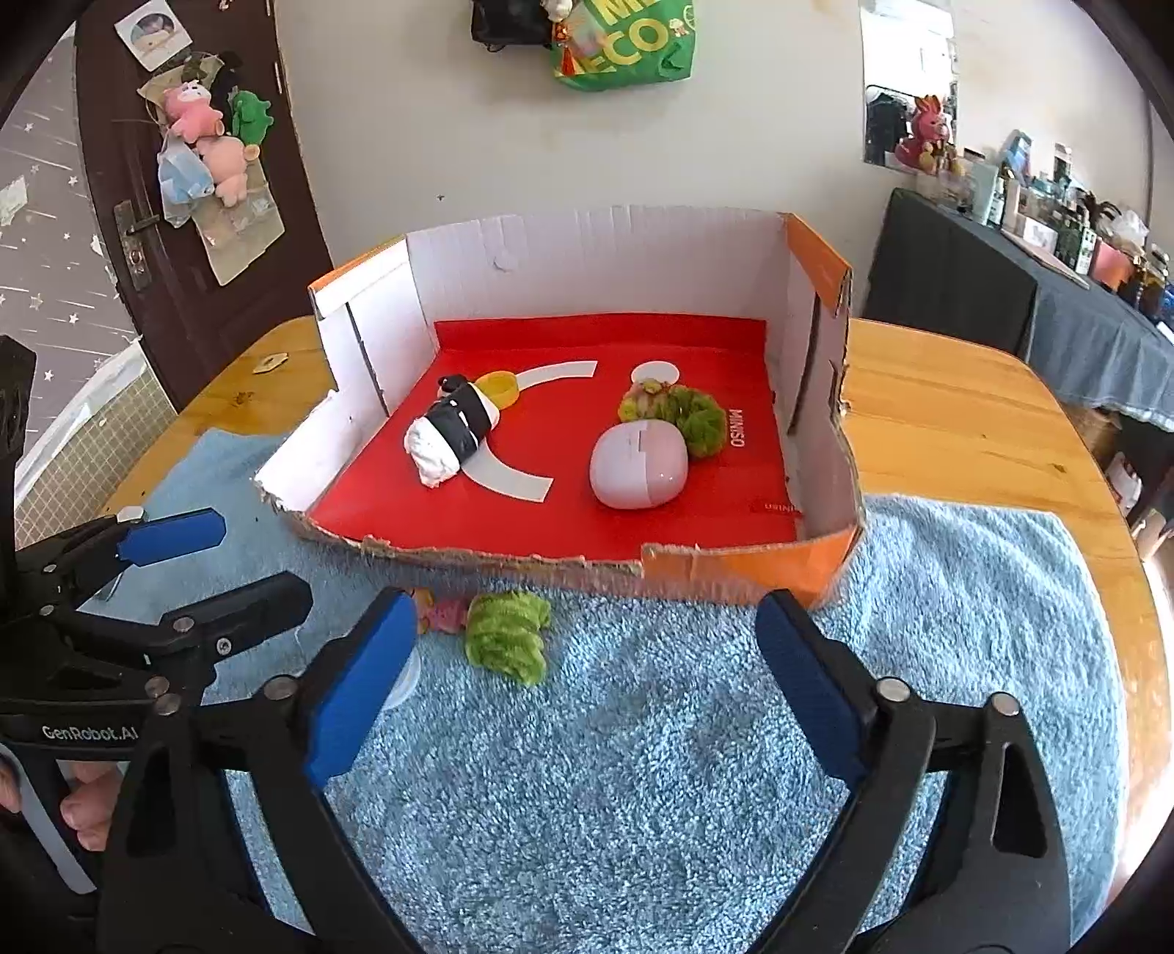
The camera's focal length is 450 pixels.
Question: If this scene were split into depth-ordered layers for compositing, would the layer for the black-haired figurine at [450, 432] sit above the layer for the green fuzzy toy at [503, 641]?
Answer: no

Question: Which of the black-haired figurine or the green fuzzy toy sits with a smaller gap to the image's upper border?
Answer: the black-haired figurine

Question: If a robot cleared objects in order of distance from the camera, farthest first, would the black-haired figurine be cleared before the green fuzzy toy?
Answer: yes

